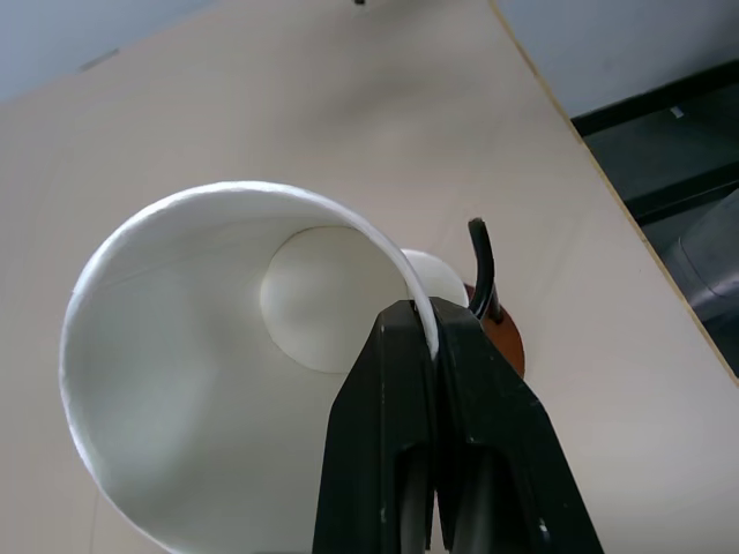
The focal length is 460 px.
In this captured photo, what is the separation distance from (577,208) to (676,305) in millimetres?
84

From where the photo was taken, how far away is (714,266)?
15.49 inches

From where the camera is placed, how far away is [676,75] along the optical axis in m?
0.89

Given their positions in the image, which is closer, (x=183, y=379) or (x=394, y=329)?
(x=394, y=329)

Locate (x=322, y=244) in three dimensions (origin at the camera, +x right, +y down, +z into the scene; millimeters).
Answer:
(-14, -11, 140)

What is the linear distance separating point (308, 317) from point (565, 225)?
0.21 meters

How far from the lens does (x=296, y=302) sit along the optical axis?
0.15 m

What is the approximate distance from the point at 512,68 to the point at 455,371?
0.36 meters

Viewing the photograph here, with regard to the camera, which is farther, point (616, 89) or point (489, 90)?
point (616, 89)

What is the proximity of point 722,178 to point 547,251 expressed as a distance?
2.595 feet

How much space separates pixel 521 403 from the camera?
0.211ft

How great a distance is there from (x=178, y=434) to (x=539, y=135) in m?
0.32

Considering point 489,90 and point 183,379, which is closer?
point 183,379

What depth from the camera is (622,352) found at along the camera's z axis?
25.5 cm

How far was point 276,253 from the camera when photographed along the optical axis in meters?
0.15

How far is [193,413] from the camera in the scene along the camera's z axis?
0.11 metres

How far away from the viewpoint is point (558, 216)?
11.84 inches

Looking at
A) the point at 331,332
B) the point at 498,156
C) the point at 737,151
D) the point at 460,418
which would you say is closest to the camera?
the point at 460,418

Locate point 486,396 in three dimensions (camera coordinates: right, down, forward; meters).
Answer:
(0.017, 0.017, 0.065)

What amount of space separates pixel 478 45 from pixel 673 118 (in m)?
0.75

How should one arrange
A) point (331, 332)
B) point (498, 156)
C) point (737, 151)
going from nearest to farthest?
point (331, 332)
point (498, 156)
point (737, 151)

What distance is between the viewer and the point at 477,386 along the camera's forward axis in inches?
2.58

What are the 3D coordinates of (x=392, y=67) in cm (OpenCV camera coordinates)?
(2.0, -18.8, 40.0)
